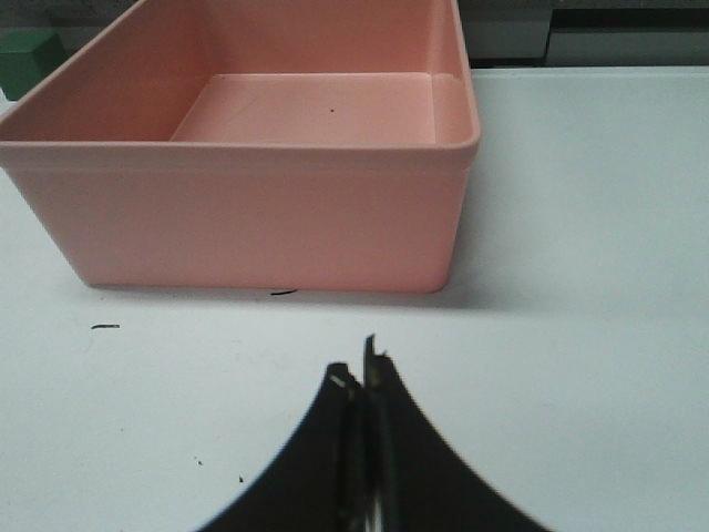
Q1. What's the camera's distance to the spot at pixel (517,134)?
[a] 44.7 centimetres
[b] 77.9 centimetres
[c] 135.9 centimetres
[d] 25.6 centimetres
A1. [a]

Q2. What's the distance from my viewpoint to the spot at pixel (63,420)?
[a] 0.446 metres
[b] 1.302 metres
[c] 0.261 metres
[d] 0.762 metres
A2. [c]

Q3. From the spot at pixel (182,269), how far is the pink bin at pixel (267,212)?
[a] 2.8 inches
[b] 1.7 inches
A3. [a]

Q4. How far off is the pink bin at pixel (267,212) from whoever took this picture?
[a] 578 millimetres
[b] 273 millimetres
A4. [b]

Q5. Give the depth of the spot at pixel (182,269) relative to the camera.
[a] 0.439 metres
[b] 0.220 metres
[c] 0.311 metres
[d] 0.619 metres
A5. [c]

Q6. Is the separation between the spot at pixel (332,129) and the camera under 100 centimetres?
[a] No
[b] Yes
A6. [b]

